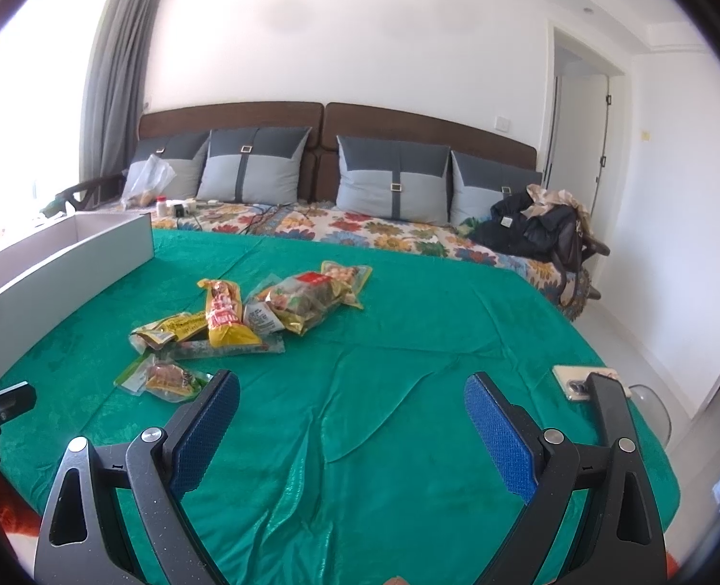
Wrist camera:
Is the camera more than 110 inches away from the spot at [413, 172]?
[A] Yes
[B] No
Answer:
B
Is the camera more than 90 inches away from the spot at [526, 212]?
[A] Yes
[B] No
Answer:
B
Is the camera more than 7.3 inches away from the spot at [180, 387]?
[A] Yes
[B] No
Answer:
A
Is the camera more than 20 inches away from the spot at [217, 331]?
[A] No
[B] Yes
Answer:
A
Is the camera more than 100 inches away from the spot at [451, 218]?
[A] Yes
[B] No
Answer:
B
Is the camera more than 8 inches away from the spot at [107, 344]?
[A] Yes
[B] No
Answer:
A
